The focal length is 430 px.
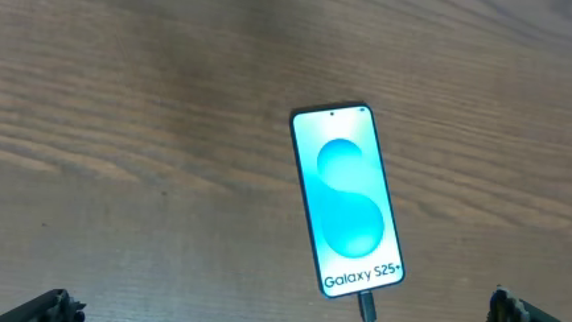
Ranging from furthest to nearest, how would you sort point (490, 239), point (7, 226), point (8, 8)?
1. point (490, 239)
2. point (8, 8)
3. point (7, 226)

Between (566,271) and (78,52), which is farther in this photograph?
(566,271)

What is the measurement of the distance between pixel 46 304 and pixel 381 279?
309 millimetres

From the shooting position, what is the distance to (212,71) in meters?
0.366

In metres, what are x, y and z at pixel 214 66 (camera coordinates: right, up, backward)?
(-0.061, 0.080, -0.368)

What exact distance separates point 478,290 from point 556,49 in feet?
0.889

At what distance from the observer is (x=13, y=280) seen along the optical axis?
0.307 metres

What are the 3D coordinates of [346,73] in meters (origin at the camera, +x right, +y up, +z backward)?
(0.055, 0.080, -0.393)

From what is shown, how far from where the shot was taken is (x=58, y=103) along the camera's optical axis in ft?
1.101

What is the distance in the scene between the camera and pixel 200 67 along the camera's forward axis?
0.365 meters

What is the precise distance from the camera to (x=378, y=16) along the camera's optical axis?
411 millimetres

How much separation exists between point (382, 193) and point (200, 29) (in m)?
0.211

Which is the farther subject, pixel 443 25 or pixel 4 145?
pixel 443 25

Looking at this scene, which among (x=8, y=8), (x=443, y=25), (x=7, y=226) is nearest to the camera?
(x=7, y=226)

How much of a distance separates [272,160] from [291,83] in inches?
2.79

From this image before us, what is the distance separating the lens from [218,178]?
1.153 feet

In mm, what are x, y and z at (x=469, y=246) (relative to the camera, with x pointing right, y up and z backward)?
(168, -78, -390)

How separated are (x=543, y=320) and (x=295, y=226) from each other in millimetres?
284

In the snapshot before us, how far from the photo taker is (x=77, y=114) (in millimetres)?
337

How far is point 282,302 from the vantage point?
1.131ft

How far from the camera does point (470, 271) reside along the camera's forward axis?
386mm

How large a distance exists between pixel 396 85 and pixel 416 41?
5.2 centimetres
